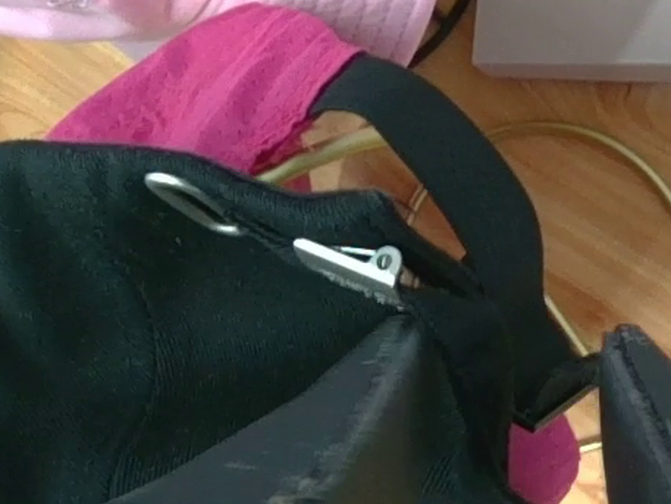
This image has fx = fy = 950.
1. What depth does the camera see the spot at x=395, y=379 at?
Approximately 12.2 centimeters
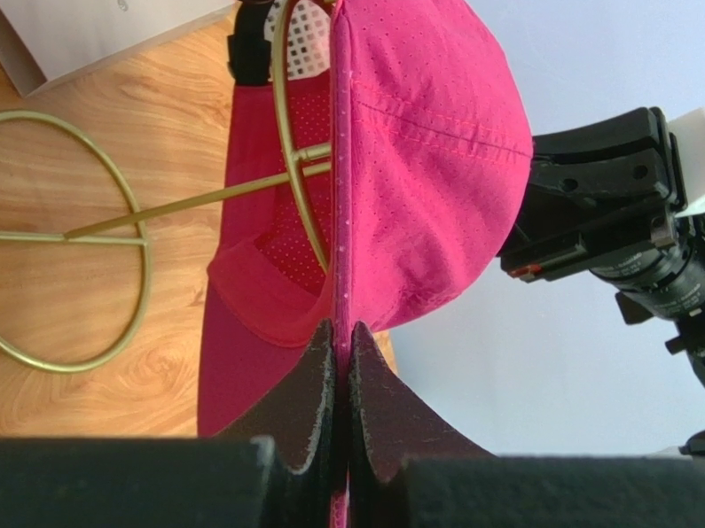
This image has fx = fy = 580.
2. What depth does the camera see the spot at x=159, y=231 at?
Approximately 40.3 centimeters
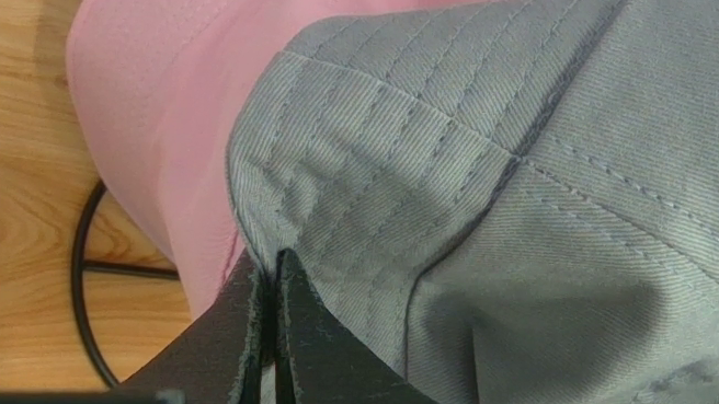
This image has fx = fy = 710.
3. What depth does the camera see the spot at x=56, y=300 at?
Approximately 29.1 centimeters
